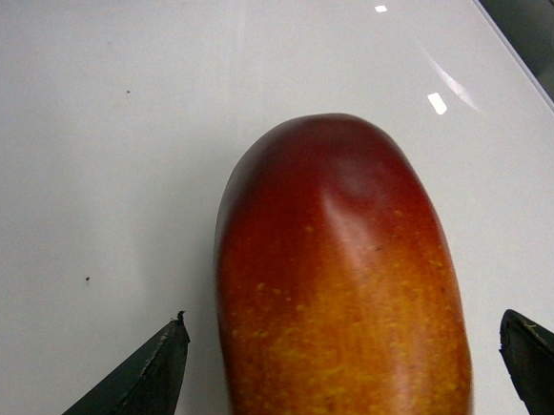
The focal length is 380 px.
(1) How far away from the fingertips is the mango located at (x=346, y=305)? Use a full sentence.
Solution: The separation between the fingertips and the mango located at (x=346, y=305) measures 3.2 centimetres.
